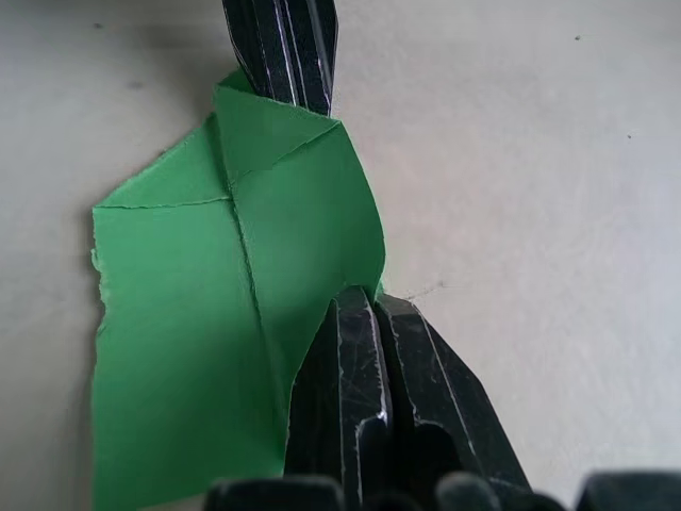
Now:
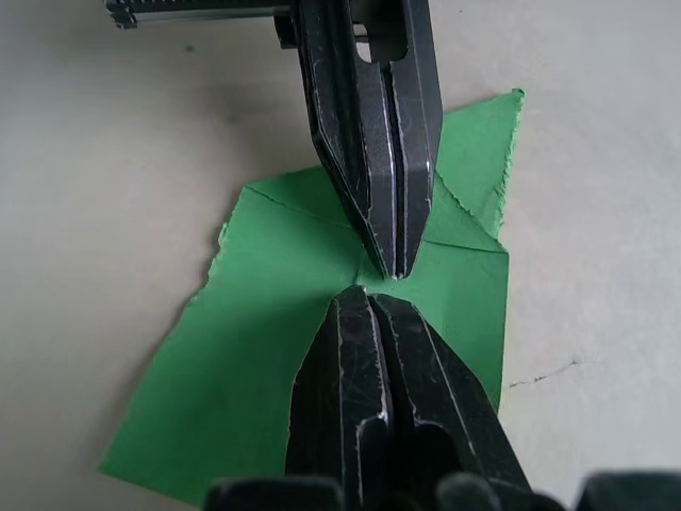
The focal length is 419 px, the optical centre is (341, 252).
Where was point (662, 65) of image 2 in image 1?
[537, 43]
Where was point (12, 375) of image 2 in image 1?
out of view
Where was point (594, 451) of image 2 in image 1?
hidden
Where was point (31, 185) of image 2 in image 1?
out of view
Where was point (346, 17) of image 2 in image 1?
moved
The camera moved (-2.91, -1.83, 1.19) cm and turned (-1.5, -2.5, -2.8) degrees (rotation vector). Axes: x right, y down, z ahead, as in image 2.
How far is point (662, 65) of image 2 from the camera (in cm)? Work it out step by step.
Same point in image 1: (537, 43)
Lens distortion: small
Corrected for the turn = (537, 43) rotated by (1.5, 2.5, 2.8) degrees = (573, 35)
Disparity in x = 573 - 662 = -89 px
Pixels from centre = 573 - 341 = 232 px
Depth = (focal length * move right - pixels from centre * move ahead) / disparity = (419 * (-2.91) - 232 * 1.19) / (-89) = (-1219.29 - 276.08) / (-89) = -1495.37 / (-89) = 16.8 cm
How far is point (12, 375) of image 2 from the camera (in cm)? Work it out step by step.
Same point in image 1: out of view, so can't triangulate
Estimated depth ≈ 9.3 cm
